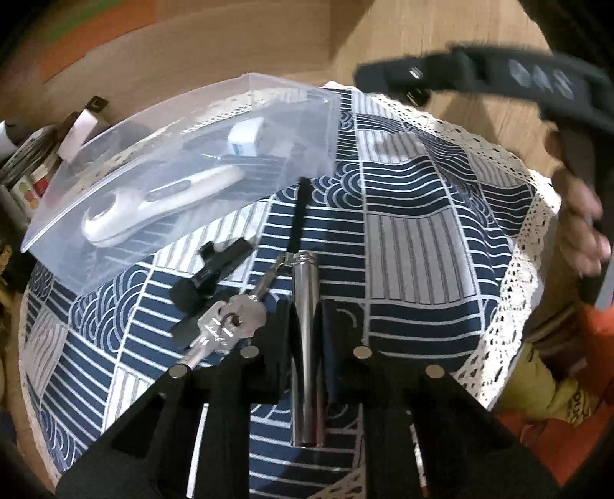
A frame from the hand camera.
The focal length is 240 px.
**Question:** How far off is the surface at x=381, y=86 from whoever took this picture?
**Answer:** From where the picture was taken, the surface at x=381, y=86 is about 9.7 centimeters away.

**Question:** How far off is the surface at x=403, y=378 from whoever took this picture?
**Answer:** From where the picture was taken, the surface at x=403, y=378 is about 6.0 centimeters away.

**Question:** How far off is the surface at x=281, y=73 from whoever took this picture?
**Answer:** From where the picture was taken, the surface at x=281, y=73 is about 34.9 centimeters away.

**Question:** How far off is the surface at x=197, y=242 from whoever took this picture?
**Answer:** From where the picture was taken, the surface at x=197, y=242 is about 15.7 centimeters away.

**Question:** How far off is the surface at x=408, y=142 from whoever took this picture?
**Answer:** From where the picture was taken, the surface at x=408, y=142 is about 22.4 centimeters away.

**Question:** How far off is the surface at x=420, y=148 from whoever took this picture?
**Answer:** From where the picture was taken, the surface at x=420, y=148 is about 20.9 centimeters away.

